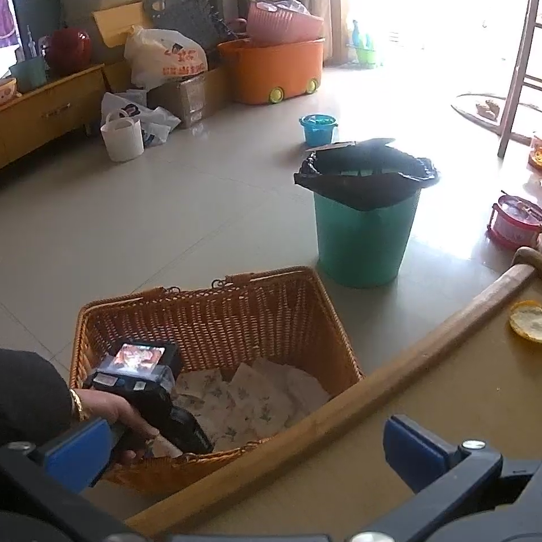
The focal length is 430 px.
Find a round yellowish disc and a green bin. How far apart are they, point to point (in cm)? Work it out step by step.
Round yellowish disc: pixel (532, 320), depth ≈ 22.5 cm
Green bin: pixel (362, 245), depth ≈ 84.3 cm
Offset across the image ≈ 16.2 cm
Depth offset = 84.3 - 22.5 = 61.8 cm
Straight-line distance = sqrt(offset across the image^2 + depth offset^2) = sqrt(16.2^2 + 61.8^2) = 63.9 cm
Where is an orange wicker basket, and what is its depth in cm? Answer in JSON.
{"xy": [280, 315], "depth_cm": 73.7}
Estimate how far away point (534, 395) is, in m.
0.191
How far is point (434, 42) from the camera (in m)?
2.140
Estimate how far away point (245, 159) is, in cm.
144.1
